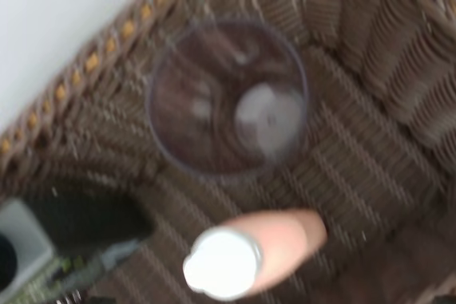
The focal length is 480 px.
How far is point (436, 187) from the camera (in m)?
0.273
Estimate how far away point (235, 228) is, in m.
0.198
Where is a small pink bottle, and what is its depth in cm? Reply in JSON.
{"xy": [240, 257], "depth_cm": 18.6}
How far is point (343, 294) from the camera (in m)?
0.260
